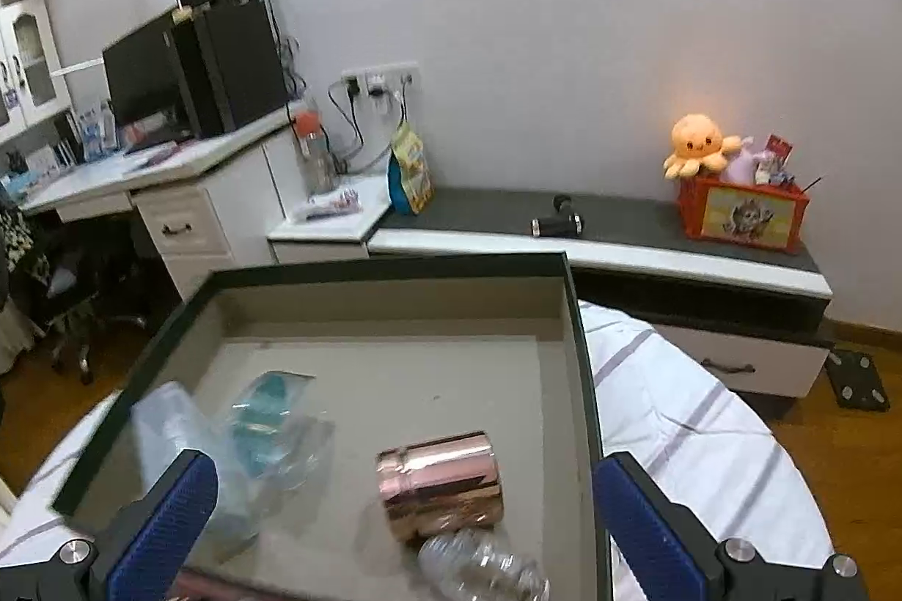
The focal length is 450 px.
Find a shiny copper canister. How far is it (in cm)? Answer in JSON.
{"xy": [441, 485], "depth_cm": 18.6}
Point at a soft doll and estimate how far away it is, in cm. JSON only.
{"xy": [698, 141], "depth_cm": 82.1}
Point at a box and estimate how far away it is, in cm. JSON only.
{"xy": [763, 217], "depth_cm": 80.8}
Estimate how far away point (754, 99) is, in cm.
80.1
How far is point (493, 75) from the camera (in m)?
1.073
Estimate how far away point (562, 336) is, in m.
0.302
